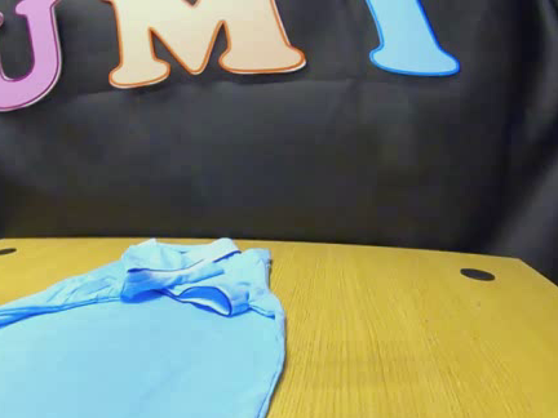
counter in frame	Yes
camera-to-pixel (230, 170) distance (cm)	76.9
